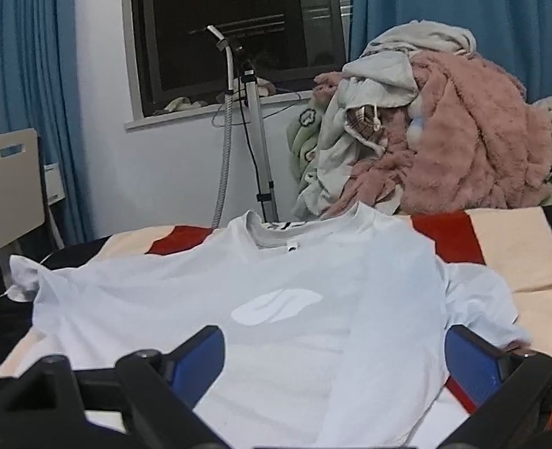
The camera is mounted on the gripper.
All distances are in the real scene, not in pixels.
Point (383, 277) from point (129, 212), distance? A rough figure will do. roughly 66 in
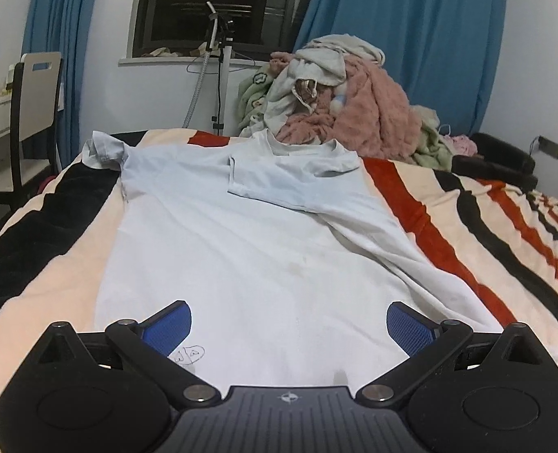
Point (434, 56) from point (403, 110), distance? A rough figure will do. roughly 31 in
